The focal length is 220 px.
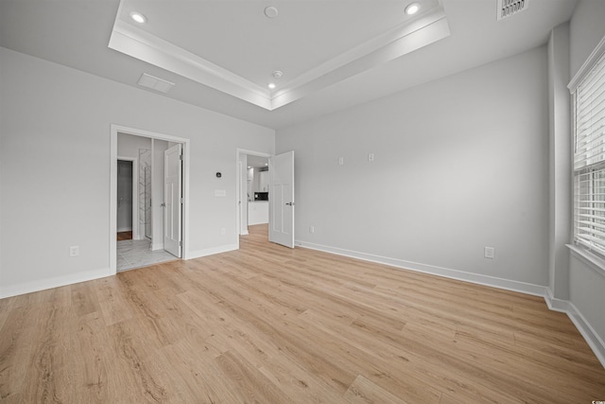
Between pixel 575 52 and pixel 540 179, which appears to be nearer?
pixel 575 52

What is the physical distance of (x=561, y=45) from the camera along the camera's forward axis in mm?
2012

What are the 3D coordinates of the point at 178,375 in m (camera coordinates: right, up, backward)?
(-0.75, -1.04, -1.32)

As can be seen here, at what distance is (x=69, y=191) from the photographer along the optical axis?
2672 millimetres

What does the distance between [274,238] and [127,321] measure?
10.8 feet

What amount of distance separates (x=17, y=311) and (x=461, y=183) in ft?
16.0

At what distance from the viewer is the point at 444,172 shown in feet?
9.43

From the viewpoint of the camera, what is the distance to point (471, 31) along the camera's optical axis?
6.84ft

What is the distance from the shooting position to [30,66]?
244cm

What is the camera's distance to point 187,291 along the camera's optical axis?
2.46 meters

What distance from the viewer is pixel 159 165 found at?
185 inches

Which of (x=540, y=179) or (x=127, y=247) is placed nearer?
(x=540, y=179)

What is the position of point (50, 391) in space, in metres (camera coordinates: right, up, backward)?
(-1.39, -1.04, -1.21)

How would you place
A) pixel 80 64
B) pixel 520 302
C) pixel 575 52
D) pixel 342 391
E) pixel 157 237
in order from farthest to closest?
pixel 157 237 > pixel 80 64 > pixel 520 302 > pixel 575 52 > pixel 342 391

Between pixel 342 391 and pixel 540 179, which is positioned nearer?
pixel 342 391

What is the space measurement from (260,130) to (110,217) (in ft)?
10.2

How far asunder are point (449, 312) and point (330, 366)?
1338 millimetres

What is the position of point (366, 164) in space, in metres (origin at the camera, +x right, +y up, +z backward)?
(1.07, 0.63, -3.65)

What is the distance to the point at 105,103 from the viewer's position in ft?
9.59

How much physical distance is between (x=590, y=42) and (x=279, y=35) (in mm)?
2585

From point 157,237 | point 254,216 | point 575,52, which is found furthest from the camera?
point 254,216

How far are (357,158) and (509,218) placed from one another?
2.11 meters

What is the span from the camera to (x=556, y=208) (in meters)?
2.04
